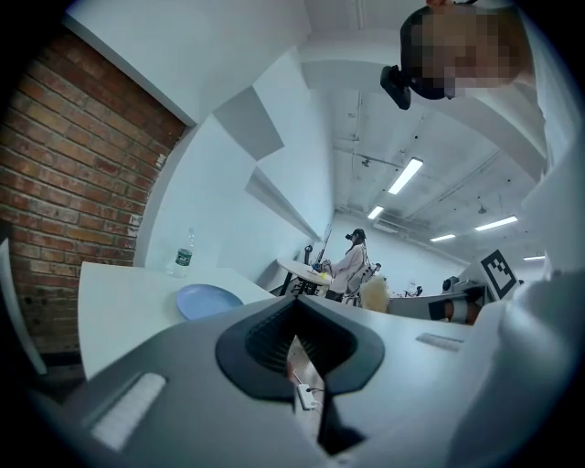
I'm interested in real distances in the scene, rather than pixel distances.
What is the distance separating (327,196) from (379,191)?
156.1cm

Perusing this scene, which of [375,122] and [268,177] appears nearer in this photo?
[268,177]

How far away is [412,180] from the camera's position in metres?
2.41

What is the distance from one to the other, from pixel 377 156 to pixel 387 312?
307.7cm

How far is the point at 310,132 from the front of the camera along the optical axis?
53.25 inches

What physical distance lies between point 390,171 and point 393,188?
42.8 centimetres

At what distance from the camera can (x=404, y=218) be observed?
4.07 meters

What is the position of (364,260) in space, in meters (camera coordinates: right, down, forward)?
(0.745, 0.338, 1.345)

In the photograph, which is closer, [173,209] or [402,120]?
[173,209]

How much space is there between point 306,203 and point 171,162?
1759 millimetres

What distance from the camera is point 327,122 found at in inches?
66.41

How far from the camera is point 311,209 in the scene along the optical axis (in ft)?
7.83

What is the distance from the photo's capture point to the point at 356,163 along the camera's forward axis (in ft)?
8.62

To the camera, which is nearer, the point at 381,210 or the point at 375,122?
the point at 375,122

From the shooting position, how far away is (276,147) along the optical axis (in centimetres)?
75.1

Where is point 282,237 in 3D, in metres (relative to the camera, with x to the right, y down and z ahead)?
(-0.162, 0.122, 2.057)

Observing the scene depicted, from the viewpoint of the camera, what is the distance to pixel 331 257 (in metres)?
4.58

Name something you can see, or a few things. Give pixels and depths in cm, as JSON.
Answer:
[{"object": "plate", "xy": [208, 301], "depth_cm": 44.2}]
